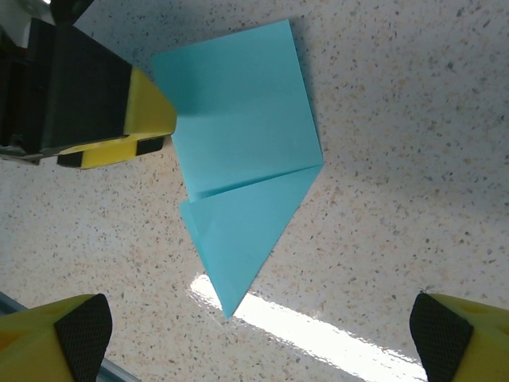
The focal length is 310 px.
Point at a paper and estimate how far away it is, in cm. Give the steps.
Position in the image: (246, 142)
Edge pixels: (215, 39), (269, 254)
Apparent size = √((269 - 215)² + (254 - 39)²) = 222 px
Real size ≈ 17.3 cm
Distance from the camera = focal length · real size / apparent size = 310 · 17.3 / 222 = 24.2 cm
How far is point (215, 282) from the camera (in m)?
0.243
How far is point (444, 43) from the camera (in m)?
0.187
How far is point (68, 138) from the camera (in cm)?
14.3
